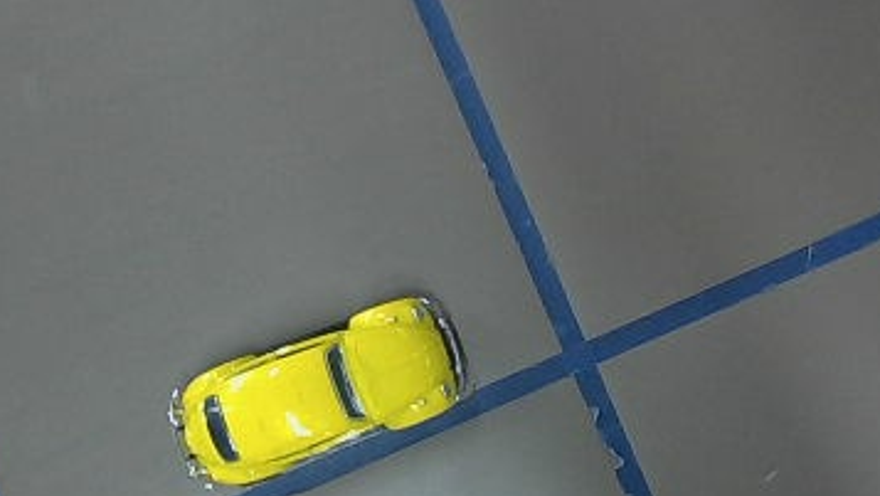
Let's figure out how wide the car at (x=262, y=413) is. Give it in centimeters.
4.1
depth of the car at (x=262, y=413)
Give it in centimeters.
41.9
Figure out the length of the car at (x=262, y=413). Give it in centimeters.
11.2
